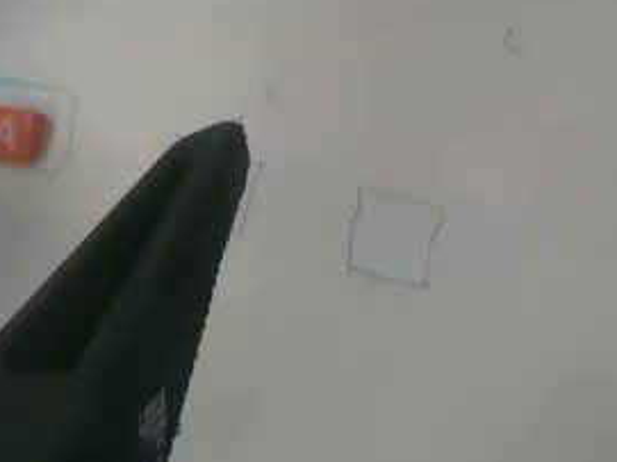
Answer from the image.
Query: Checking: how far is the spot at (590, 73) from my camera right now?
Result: about 42.1 centimetres
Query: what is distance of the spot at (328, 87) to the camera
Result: about 44.7 centimetres
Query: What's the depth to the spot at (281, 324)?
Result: about 43.6 centimetres
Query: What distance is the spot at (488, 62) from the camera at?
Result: about 43.2 centimetres
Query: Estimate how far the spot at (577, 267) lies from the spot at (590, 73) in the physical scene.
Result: about 11.8 centimetres
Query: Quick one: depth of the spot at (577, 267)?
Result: about 41.2 centimetres
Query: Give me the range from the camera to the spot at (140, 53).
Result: about 46.7 centimetres
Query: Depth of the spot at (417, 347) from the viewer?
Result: about 42.2 centimetres
